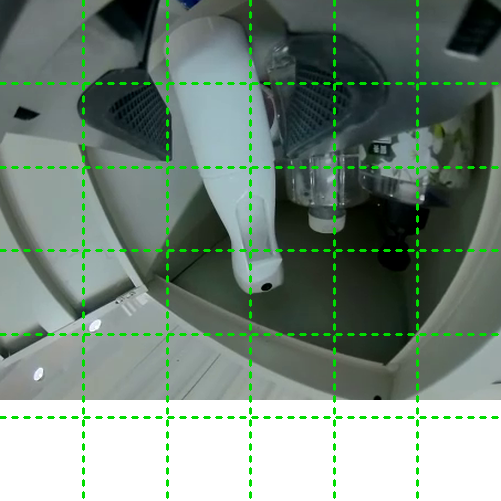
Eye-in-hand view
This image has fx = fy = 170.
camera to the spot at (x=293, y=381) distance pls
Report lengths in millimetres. about 65 millimeters
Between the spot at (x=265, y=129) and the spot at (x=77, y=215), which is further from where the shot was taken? the spot at (x=77, y=215)
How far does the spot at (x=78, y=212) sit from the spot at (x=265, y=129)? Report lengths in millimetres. about 190 millimeters
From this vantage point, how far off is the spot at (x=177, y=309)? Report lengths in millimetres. about 130 millimeters
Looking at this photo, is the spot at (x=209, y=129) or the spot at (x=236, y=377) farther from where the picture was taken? the spot at (x=236, y=377)
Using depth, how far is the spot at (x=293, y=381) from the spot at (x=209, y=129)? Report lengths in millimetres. about 155 millimeters
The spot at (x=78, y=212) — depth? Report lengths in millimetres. about 120 millimeters
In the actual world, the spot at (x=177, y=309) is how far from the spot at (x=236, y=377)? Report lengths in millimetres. about 1162 millimeters
